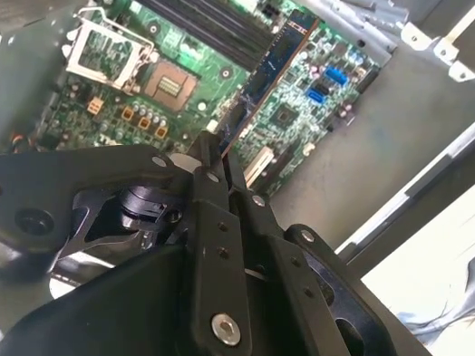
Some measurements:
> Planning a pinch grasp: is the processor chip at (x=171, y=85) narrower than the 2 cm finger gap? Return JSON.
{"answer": false}
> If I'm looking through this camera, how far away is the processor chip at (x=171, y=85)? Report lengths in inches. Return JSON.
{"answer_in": 13.2}
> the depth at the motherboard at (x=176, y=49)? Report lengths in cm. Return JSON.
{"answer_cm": 31.9}
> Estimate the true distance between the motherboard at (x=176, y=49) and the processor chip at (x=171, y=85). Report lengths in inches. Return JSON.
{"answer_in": 1.3}
